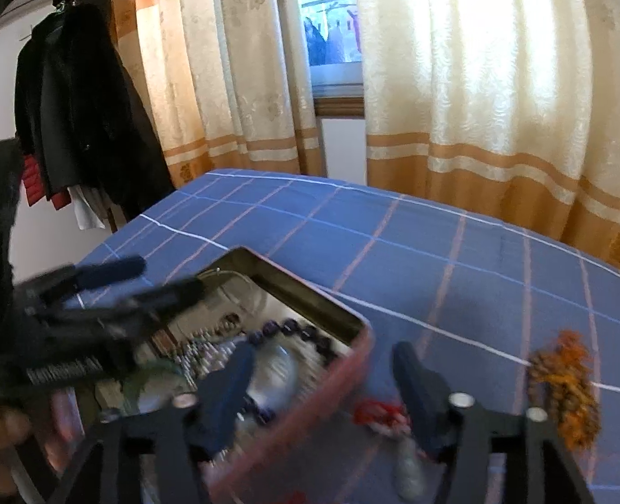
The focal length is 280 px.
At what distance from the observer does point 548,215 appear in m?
0.489

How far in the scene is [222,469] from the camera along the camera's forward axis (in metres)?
0.098

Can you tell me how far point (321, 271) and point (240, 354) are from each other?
0.175m

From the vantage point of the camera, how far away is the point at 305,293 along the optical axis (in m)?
0.202

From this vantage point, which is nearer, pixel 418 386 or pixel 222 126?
pixel 418 386

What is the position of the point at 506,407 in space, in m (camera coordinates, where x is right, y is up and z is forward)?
(0.139, -0.105, 0.133)

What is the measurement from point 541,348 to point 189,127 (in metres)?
1.156

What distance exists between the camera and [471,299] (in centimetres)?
21.5

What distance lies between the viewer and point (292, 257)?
0.959ft

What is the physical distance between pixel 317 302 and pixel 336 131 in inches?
28.52

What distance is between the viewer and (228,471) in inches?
3.85

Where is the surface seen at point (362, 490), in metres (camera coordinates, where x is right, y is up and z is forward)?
(0.030, -0.138, 0.113)

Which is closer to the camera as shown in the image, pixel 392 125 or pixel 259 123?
pixel 392 125

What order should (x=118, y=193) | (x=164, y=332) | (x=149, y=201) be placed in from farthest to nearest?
(x=149, y=201) → (x=118, y=193) → (x=164, y=332)

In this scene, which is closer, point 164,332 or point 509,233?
point 164,332

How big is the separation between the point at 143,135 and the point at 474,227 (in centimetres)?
108.8

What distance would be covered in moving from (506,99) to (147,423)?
0.685 meters

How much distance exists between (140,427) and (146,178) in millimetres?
1084

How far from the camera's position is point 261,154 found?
0.775m

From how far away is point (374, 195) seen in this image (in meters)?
0.371

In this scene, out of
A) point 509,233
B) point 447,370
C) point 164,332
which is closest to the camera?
point 447,370

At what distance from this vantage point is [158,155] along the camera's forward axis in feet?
3.082

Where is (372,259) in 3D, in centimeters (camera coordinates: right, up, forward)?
(6.3, -0.7, 27.5)
